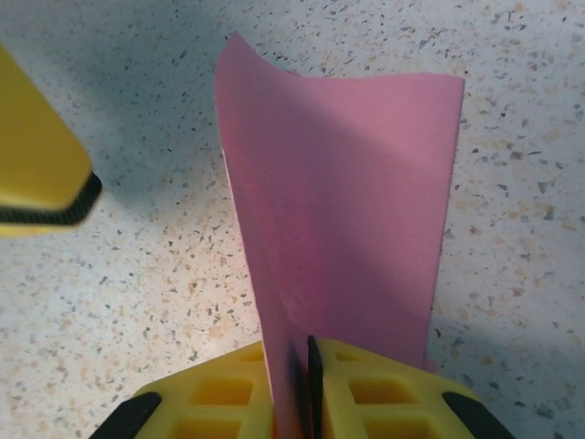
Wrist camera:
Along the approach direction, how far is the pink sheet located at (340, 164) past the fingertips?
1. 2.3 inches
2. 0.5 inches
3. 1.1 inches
1
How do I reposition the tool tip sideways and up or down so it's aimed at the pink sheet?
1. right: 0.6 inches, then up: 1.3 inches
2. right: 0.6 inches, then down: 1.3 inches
1
